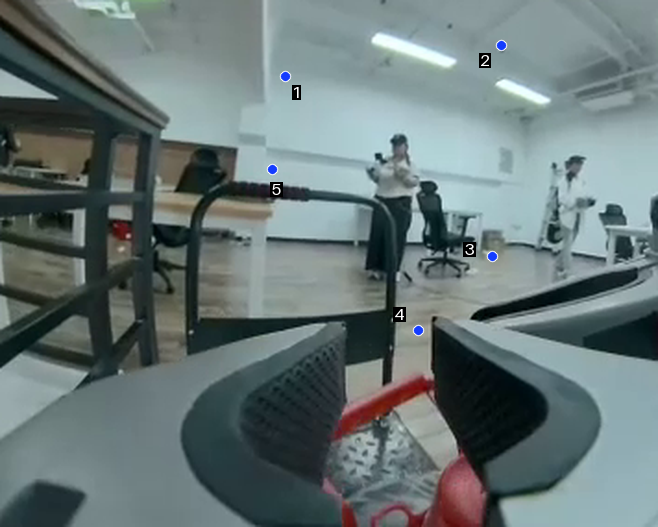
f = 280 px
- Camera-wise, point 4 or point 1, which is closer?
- For point 4 versus point 1, closer to the camera is point 4.
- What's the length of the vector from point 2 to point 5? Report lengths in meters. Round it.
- The distance separating point 2 and point 5 is roughly 4.2 m.
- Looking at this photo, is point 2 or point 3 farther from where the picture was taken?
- Between point 3 and point 2, the one that lies farther from the camera is point 3.
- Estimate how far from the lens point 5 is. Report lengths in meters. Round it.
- Relative to the camera, point 5 sits at a depth of 4.3 m.
